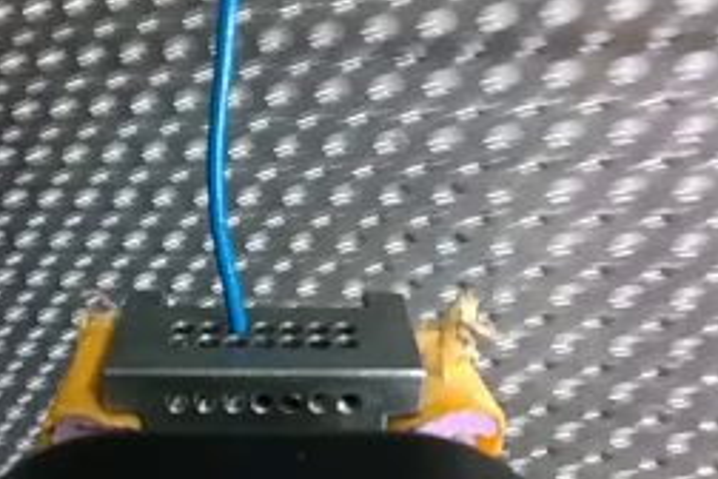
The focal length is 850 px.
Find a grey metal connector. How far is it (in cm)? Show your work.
Pixel: (257, 349)
Edge pixels: (101, 363), (420, 363)
Size in the image = 420 − 101 = 319 px
Actual size ≈ 4.3 cm
Distance from the camera = focal length × actual size / size in the image = 850 × 4.3 / 319 = 11.5 cm
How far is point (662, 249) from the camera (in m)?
0.30
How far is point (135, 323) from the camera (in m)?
0.12
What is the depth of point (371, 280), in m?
0.34
